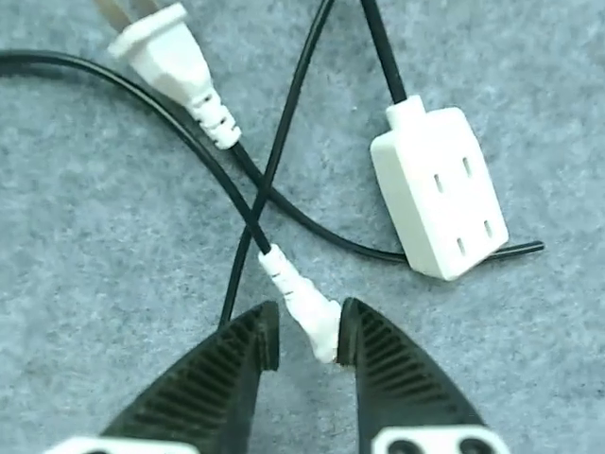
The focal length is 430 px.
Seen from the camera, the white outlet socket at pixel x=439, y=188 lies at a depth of 13.5 centimetres.
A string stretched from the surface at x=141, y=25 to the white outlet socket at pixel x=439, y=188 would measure 9.6 centimetres.
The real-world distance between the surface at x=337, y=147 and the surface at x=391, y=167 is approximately 2.1 centimetres.
